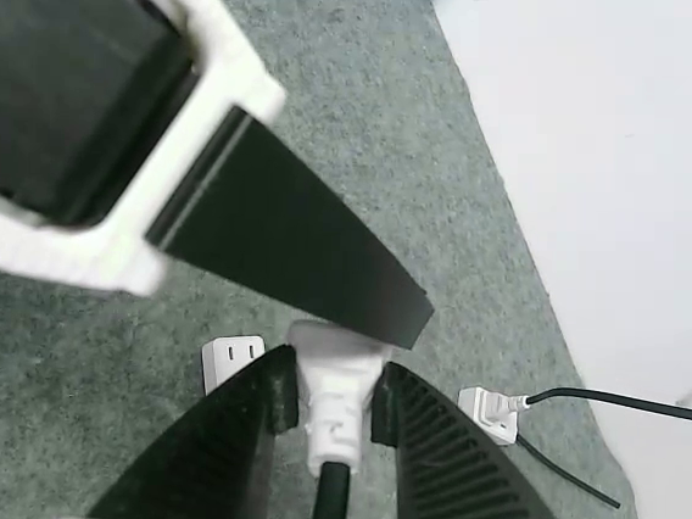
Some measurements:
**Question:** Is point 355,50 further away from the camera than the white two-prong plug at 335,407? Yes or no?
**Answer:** Yes.

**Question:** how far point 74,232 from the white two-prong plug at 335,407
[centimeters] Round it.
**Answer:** 6 cm.

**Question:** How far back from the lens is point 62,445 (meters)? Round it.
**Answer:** 0.26 m.

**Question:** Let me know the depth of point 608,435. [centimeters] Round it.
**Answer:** 52 cm.

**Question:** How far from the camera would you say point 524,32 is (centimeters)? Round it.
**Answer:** 52 cm.

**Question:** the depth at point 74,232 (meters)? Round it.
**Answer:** 0.08 m.

